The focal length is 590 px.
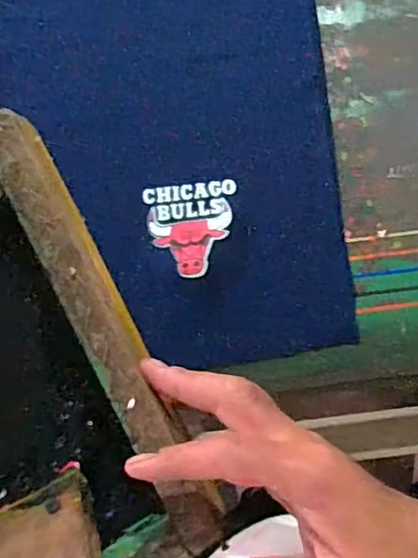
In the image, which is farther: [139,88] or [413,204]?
[139,88]

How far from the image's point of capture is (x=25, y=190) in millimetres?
336

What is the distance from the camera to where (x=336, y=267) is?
19.70 inches

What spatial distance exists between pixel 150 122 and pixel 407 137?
0.23 m

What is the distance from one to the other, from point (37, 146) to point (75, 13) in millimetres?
259

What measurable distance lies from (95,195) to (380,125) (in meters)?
0.26

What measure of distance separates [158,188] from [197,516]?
0.976ft

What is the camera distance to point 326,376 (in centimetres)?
49.8

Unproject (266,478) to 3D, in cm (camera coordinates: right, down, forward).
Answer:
(2.9, 9.7, 28.6)

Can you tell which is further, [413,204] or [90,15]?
[90,15]

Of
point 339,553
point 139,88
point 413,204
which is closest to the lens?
point 339,553

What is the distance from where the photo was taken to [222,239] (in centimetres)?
51.2

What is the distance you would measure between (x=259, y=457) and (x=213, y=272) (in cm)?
23.8

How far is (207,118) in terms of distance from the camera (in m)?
0.54

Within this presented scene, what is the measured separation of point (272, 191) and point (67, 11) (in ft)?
0.85

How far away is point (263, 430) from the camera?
31.1 cm

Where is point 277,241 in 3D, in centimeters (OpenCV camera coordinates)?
(6.1, -3.3, 50.6)

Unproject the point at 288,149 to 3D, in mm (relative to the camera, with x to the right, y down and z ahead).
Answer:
(72, -117, 520)

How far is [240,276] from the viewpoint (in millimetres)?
504

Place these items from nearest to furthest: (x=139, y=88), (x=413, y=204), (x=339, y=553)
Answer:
(x=339, y=553) → (x=413, y=204) → (x=139, y=88)

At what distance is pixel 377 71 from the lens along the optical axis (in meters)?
0.52

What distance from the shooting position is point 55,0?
0.57 meters
